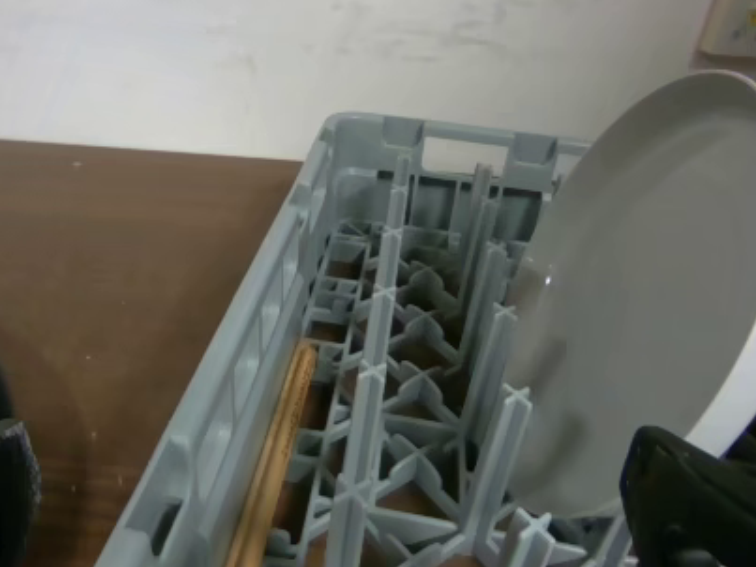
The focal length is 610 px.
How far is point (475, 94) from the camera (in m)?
0.593
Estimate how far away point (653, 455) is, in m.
0.086
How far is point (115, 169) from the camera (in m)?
0.584
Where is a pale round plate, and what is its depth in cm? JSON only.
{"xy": [661, 290], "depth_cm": 25.0}
